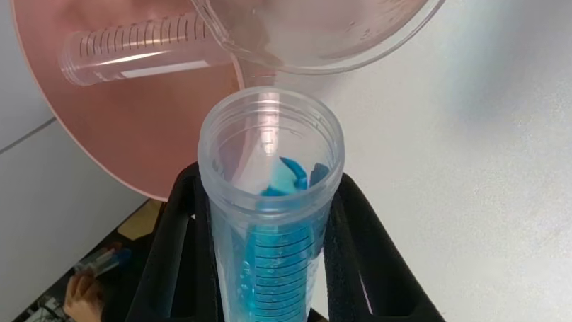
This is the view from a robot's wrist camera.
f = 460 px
pixel (388,187) depth estimate (cm)	27.8
the pink bowl at pixel (112,117) observed depth (cm)	27.9
pixel (512,17) depth (from camera) (cm)	20.2
viewer distance to pixel (144,49) (cm)	23.4
camera range to pixel (159,187) (cm)	25.8
d(the pink bowl at pixel (112,117), pixel (43,112)) (cm)	16.9
distance camera to pixel (43,112) (cm)	40.1
